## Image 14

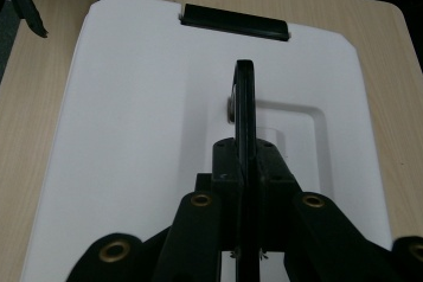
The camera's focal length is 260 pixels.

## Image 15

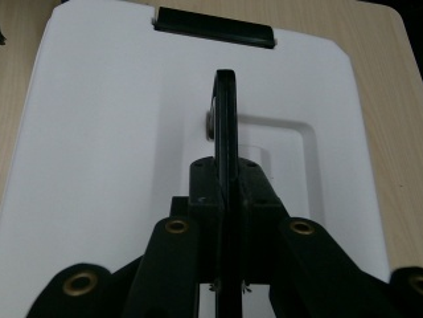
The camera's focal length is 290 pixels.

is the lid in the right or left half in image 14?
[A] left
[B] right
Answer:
A
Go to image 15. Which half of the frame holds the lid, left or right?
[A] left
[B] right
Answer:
A
